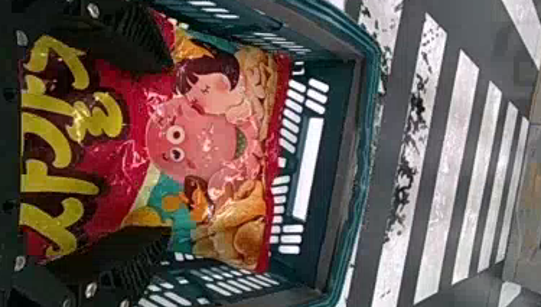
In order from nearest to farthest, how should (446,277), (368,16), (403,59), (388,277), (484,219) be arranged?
(368,16), (403,59), (388,277), (446,277), (484,219)

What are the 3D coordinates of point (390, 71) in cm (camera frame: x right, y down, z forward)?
(75.0, -51.6, 191.9)

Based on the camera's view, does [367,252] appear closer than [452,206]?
Yes

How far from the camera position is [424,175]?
2.462 meters

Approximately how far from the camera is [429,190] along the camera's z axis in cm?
255.9

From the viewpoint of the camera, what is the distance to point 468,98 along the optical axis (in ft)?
9.402

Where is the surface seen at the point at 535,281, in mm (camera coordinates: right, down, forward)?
(4243, 2057, 4814)

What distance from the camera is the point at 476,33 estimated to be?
2.813 meters

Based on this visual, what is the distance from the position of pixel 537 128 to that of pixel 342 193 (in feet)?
21.080

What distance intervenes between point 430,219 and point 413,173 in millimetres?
643

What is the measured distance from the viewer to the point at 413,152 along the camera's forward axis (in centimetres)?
226.8

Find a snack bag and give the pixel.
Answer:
[214, 133]

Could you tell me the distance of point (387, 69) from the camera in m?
1.900

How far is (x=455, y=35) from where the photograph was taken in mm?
2483

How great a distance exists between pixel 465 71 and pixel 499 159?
187.6cm

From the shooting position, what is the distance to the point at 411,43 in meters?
2.045

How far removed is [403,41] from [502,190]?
11.470 ft

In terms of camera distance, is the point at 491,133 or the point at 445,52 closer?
the point at 445,52
